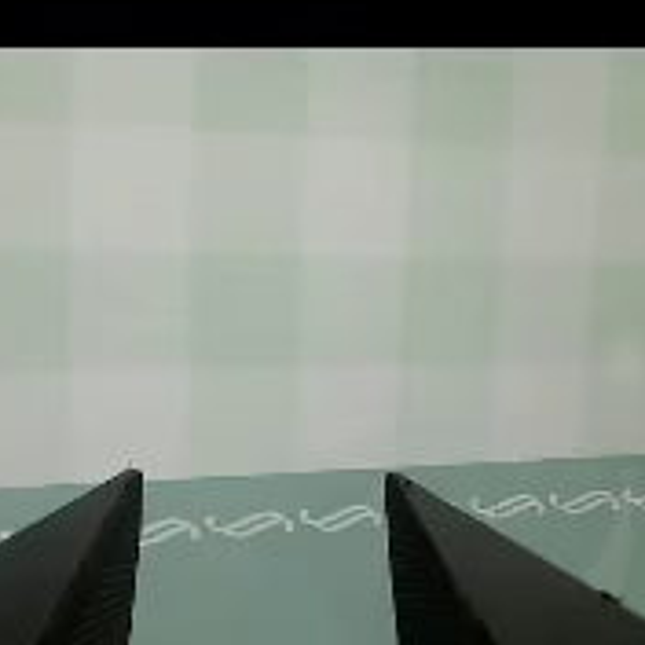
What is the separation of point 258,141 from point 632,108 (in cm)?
14.9

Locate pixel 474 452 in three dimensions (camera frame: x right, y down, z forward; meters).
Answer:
(0.059, 0.050, 0.342)

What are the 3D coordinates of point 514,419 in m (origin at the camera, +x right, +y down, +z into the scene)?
(0.075, 0.038, 0.346)

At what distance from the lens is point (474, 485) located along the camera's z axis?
34.3 centimetres

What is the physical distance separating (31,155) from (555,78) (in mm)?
191

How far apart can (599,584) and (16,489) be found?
23.9 cm

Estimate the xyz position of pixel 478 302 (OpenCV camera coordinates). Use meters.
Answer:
(0.058, -0.007, 0.335)

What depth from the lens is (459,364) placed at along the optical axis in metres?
0.335

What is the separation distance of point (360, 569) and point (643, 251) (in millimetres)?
168

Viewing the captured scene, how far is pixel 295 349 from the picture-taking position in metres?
0.313

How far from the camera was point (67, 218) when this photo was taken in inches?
11.12

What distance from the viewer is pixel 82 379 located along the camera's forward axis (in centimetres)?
28.9

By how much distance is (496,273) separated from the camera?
336 millimetres

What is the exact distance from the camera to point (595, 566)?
366 mm

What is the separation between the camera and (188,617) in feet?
1.015

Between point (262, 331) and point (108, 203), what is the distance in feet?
0.223

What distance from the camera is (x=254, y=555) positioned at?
0.316m

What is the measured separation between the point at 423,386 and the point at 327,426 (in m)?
0.040
